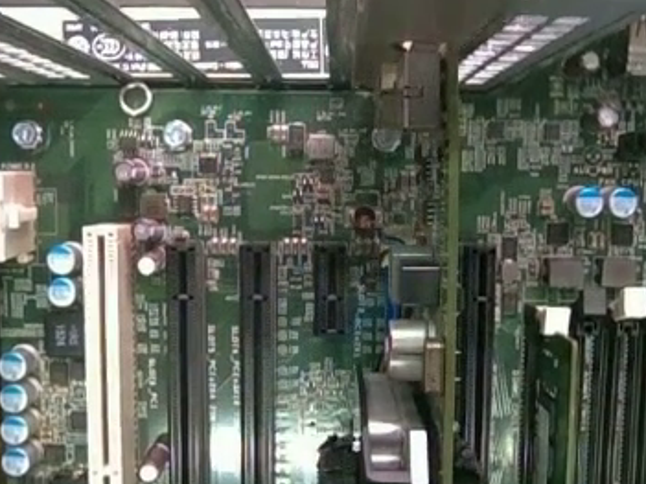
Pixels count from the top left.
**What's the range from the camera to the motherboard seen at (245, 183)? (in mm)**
Approx. 204 millimeters.

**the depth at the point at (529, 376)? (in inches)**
Approx. 8.0 inches.

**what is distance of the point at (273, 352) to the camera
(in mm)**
Approx. 207 millimeters.

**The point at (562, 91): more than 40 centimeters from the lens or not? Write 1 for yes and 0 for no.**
0

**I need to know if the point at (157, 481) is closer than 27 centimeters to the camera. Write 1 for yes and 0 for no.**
1

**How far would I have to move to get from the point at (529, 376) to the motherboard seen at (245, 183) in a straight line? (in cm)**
Approx. 9.7 centimeters.

